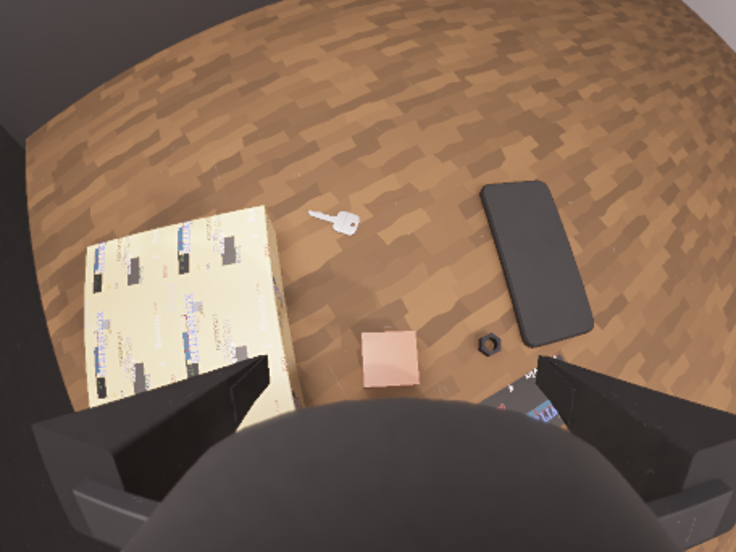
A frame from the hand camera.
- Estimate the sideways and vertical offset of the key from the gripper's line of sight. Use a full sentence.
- The offset is 5.2 centimeters to the left and 6.1 centimeters up.
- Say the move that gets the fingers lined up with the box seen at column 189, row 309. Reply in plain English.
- 14.1 centimeters to the left and 0.6 centimeters up, then it's aligned.
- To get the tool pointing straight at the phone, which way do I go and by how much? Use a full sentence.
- 11.4 centimeters to the right and 2.8 centimeters up should do it.
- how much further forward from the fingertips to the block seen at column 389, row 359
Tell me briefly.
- Roughly 9.8 centimeters.
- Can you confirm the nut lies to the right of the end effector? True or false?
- True.
